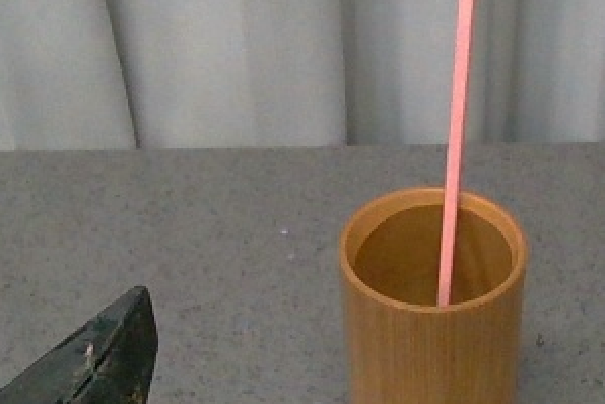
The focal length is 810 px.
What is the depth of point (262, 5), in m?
0.580
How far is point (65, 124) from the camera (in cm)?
63.4
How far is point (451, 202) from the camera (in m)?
0.358
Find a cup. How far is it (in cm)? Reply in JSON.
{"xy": [433, 370], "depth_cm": 32.7}
